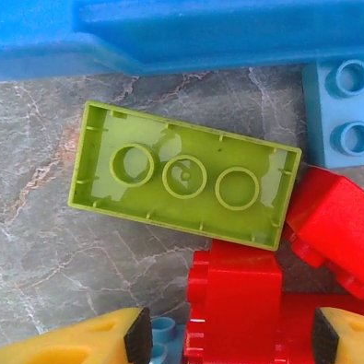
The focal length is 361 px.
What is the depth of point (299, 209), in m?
0.102
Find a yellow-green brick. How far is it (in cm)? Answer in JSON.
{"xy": [185, 173], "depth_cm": 10.8}
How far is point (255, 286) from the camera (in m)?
0.092
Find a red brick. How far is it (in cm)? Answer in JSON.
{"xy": [231, 288], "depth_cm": 9.3}
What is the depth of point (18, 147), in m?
0.117
